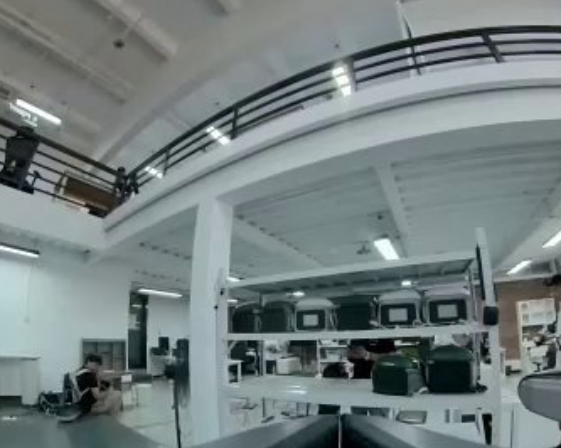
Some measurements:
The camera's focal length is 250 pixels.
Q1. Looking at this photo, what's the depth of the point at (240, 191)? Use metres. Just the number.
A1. 2.36

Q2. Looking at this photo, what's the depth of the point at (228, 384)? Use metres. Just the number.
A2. 1.88

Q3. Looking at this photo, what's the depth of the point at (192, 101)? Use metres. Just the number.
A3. 5.40

